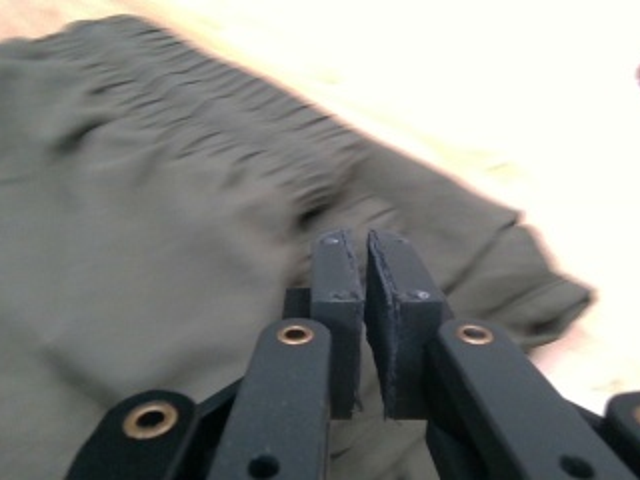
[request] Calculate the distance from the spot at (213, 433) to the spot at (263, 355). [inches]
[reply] approx. 0.5 in
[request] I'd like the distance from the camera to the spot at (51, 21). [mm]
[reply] approx. 322 mm
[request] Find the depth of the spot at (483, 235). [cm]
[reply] approx. 16.8 cm
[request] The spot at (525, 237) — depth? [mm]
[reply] approx. 167 mm
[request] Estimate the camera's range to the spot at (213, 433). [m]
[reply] approx. 0.061 m
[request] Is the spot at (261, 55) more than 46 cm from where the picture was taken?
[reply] no
